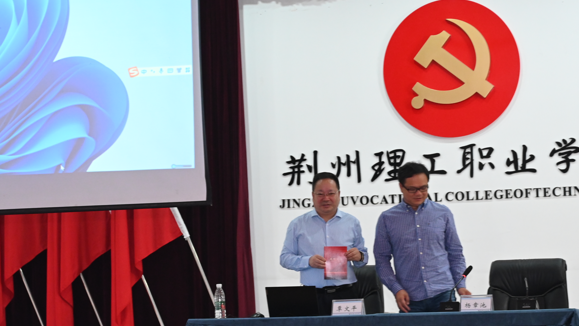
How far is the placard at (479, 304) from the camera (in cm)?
945.9
